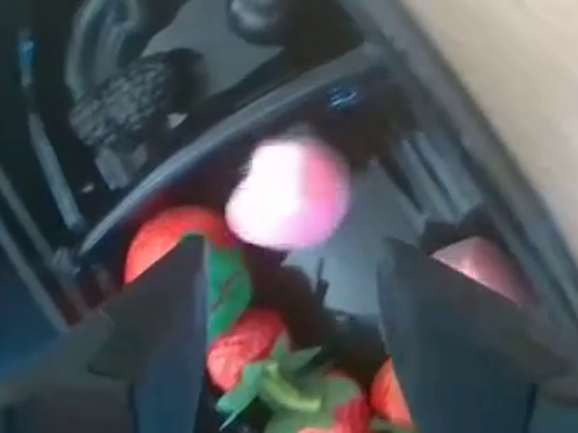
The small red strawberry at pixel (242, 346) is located 3 inches from the end effector's fingertips.
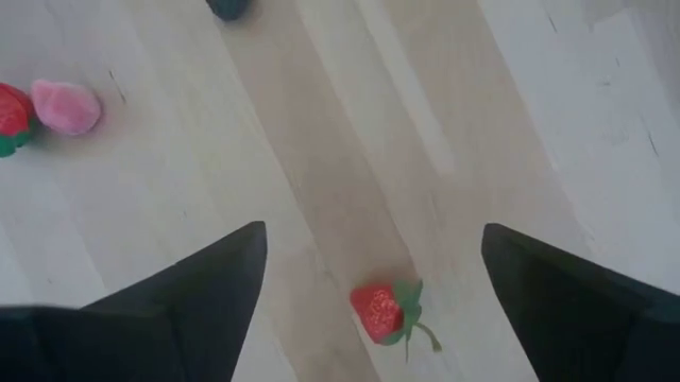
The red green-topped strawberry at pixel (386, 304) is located 3 inches from the end effector's fingertips.
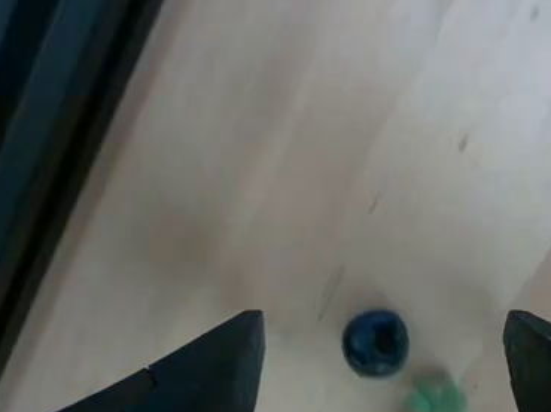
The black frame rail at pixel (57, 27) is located 4 inches from the end effector's fingertips.
